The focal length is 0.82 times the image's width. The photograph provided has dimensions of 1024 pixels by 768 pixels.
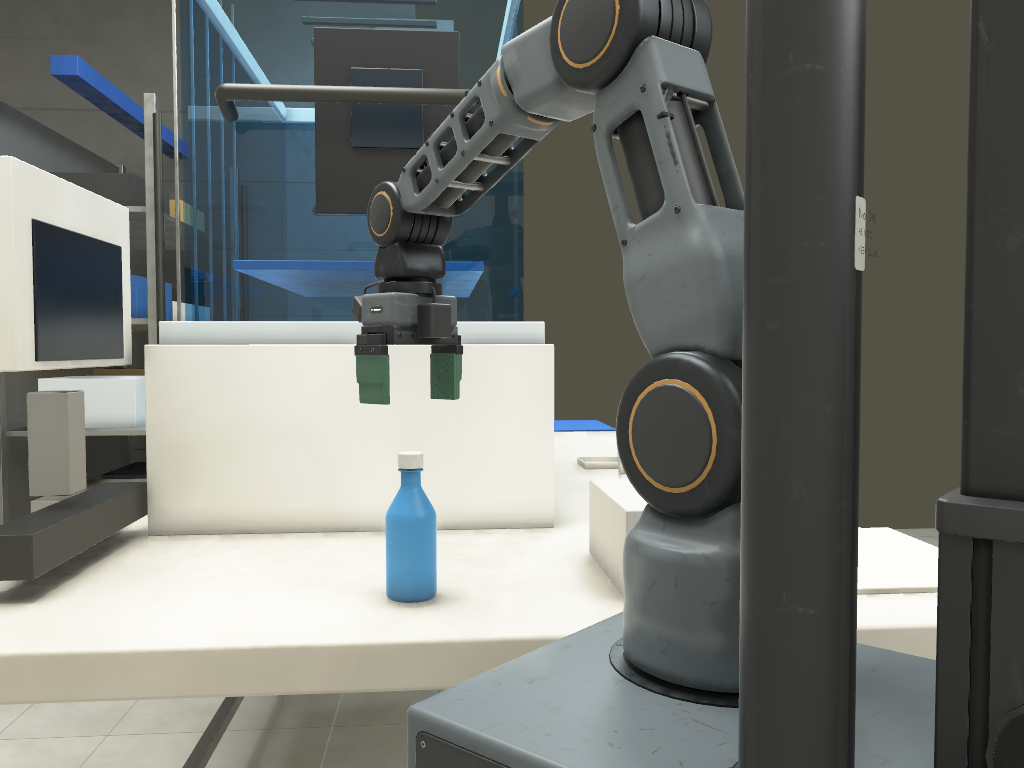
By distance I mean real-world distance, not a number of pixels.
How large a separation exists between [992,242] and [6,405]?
9.554 ft

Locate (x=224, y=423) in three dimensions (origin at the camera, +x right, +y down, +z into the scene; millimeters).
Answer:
(-422, 58, 1234)

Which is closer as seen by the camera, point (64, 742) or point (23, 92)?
point (64, 742)

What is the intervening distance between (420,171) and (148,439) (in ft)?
2.098

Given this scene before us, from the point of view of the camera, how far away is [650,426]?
57.1cm

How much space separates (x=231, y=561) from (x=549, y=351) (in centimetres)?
53.5

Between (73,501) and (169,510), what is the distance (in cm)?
15.5

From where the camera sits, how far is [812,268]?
363mm

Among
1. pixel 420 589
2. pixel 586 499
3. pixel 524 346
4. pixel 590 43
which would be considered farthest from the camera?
pixel 586 499

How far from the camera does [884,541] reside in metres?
1.157

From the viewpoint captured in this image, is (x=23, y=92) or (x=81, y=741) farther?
(x=23, y=92)

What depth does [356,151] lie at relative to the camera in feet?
4.214

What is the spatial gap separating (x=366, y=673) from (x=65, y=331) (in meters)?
0.569

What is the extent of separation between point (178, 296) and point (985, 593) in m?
2.772

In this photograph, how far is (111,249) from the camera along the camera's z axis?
3.801 feet

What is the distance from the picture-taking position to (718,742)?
0.479 metres

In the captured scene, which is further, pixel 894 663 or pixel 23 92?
pixel 23 92

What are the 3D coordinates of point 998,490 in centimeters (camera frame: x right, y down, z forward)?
(22.4, 4.9, 38.7)

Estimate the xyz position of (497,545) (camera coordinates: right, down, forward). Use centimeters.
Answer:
(-2.0, 22.5, 117.1)

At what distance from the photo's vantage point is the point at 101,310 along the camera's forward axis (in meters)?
1.123

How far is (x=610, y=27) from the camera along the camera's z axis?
60.5 cm

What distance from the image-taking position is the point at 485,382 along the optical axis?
1264 millimetres

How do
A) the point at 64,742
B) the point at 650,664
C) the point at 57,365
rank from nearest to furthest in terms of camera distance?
the point at 650,664 → the point at 57,365 → the point at 64,742
